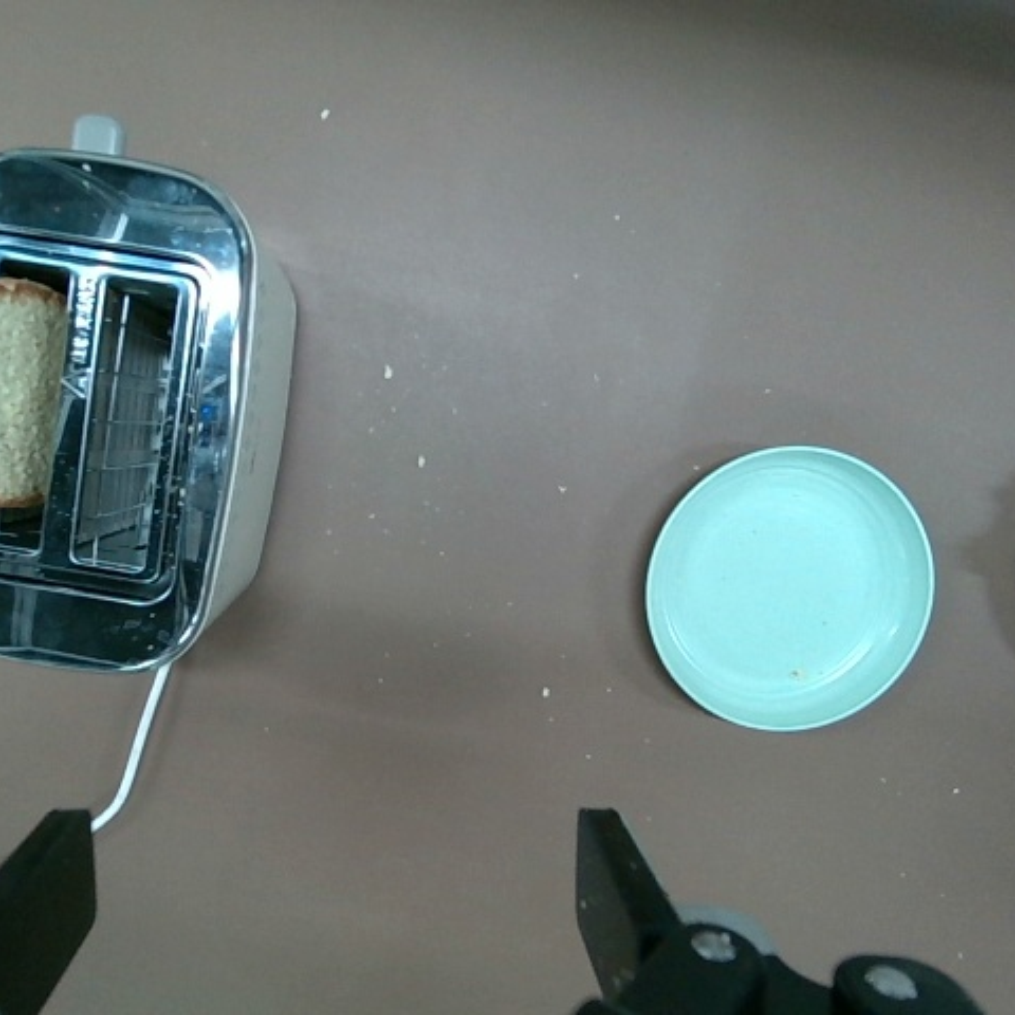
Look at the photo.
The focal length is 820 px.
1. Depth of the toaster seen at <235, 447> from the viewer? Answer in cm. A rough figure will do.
40 cm.
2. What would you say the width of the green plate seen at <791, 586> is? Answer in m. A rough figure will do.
0.20 m.
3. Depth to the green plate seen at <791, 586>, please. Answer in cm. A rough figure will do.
57 cm.
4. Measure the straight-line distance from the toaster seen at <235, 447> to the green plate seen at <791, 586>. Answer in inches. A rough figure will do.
16 in.
